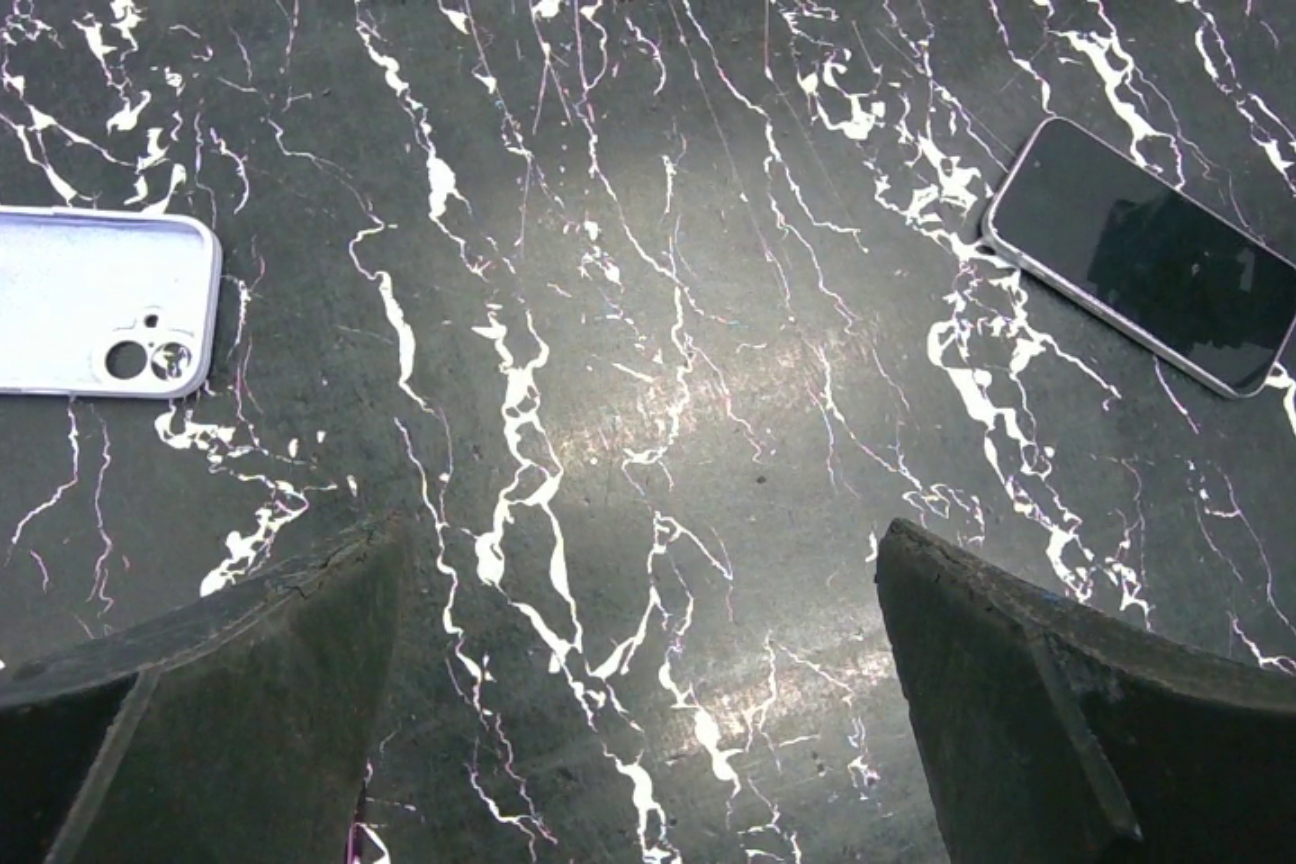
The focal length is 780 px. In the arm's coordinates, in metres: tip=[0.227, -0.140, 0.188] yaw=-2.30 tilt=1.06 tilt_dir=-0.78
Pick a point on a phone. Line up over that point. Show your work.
Phone: pixel (1091, 224)
Going straight down, the gripper lands at: (611, 556)
Error right in the image ≈ 0.213 m
Error up in the image ≈ 0.149 m
Image right, in the arm's axes = (cos(yaw), sin(yaw)) = (cos(-2.30), sin(-2.30)) = (-0.666, -0.746)
Image up, in the arm's axes = (-sin(yaw), cos(yaw)) = (0.746, -0.666)
Move = error right × image right + error up × image up = 0.213 × (-0.666, -0.746) + 0.149 × (0.746, -0.666) = (-0.031, -0.258) m
New position = tip + move = (0.227, -0.140) + (-0.031, -0.258) = (0.196, -0.398) m
Distance to move = √((-0.031)² + (-0.258)²) = 0.260 m
Lined up before moving (within 0.02 m)? 0.260 ≥ 0.02, so no
